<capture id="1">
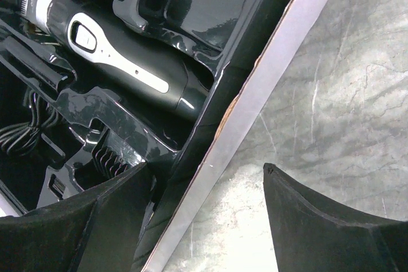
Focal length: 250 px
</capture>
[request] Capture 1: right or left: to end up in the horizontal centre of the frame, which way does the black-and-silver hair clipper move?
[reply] Right
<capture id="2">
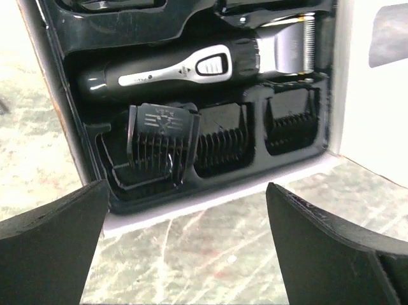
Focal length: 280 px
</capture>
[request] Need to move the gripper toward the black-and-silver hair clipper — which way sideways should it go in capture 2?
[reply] Right
